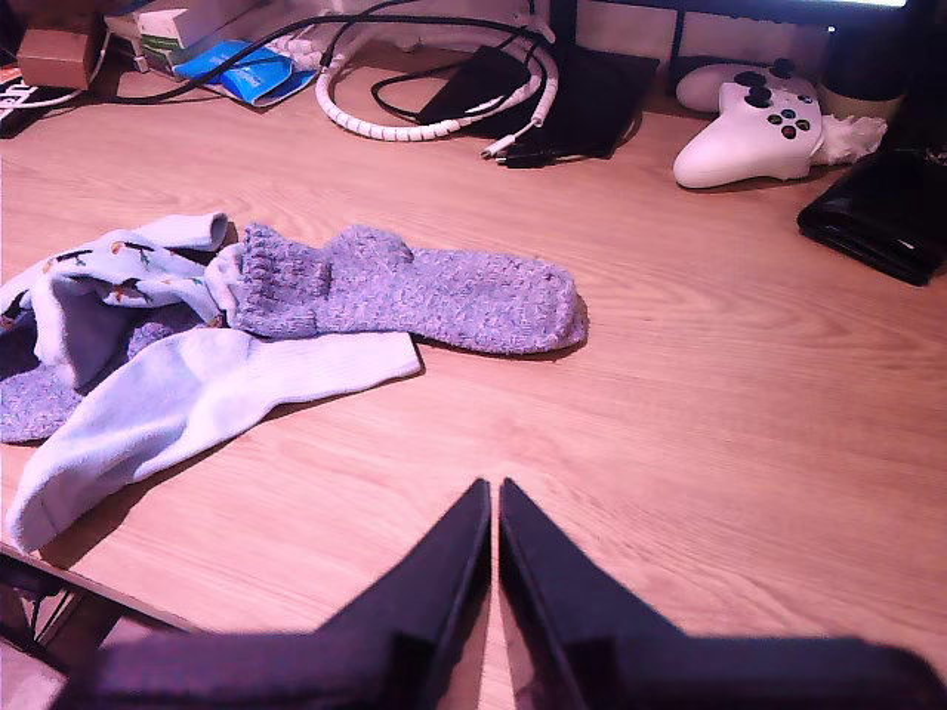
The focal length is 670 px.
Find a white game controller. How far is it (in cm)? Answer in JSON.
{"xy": [767, 132], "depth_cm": 48.8}
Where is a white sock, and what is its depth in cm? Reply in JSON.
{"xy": [199, 385], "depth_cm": 39.9}
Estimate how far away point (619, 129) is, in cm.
56.7
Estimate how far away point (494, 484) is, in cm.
34.7
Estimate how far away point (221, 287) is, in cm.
41.6
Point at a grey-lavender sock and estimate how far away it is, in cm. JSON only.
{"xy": [481, 302], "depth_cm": 41.8}
